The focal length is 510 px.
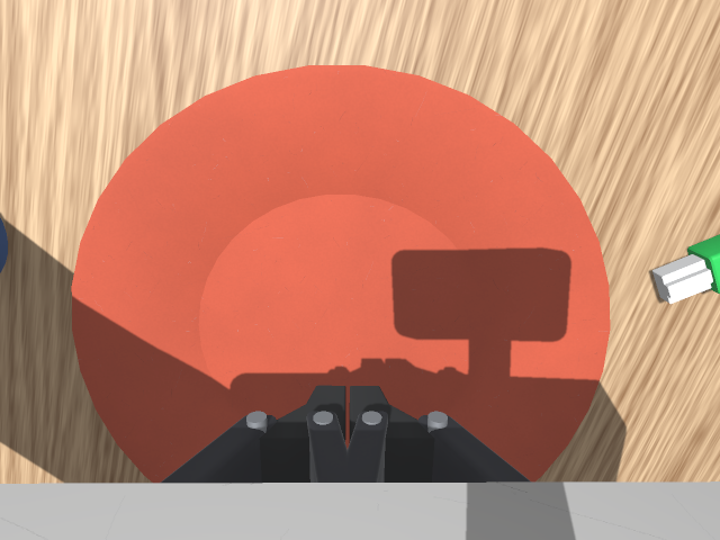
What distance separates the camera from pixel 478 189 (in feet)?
0.558

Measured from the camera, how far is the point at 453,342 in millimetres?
196

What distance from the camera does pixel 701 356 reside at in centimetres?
20.2

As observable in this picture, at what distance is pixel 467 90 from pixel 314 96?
5.2 cm

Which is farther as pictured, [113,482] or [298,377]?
[113,482]

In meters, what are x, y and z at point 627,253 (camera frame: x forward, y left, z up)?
(0.189, -0.098, 0.006)

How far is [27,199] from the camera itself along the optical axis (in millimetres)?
183

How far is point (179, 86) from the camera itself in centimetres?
17.1

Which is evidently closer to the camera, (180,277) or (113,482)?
(180,277)

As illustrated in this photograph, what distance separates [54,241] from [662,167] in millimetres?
218

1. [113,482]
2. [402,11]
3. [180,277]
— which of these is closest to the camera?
[402,11]

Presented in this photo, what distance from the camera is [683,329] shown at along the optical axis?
19.8 cm

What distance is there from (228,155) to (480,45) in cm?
8.9

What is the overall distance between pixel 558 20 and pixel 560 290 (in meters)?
0.088

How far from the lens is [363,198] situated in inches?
7.03

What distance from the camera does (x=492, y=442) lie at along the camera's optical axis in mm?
202

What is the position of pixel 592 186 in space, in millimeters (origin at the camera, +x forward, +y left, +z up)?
(181, -82, 29)
